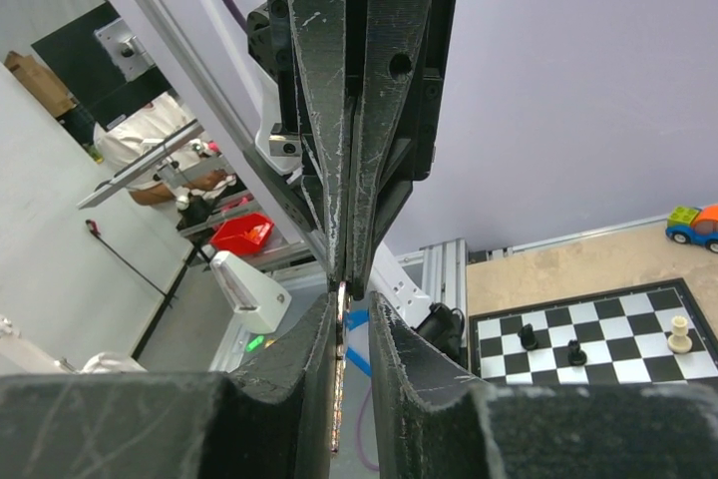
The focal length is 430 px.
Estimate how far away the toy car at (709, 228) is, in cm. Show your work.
True size ≈ 6.6 cm
Edge pixels: (709, 207), (709, 249)
Apparent size = 249 - 207 = 42 px
Distance = focal length * true size / apparent size = 430 * 6.6 / 42 = 67.6 cm
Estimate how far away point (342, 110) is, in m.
0.15
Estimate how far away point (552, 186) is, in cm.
79.9
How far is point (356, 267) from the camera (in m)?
0.14
